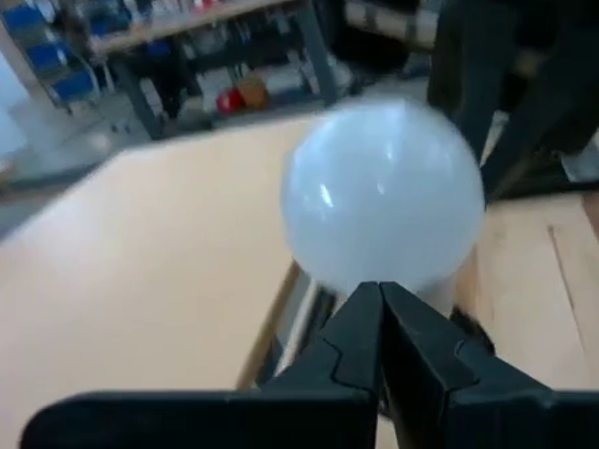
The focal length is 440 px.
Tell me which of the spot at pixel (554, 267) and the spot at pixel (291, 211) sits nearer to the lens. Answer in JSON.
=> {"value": "spot at pixel (291, 211)"}
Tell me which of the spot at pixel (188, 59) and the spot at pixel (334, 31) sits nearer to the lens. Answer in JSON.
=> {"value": "spot at pixel (334, 31)"}
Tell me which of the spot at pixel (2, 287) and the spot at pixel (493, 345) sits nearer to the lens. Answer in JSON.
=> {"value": "spot at pixel (493, 345)"}
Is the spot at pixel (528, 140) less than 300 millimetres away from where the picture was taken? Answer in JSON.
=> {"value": true}
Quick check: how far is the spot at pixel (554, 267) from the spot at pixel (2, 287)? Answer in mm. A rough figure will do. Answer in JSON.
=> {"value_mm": 852}
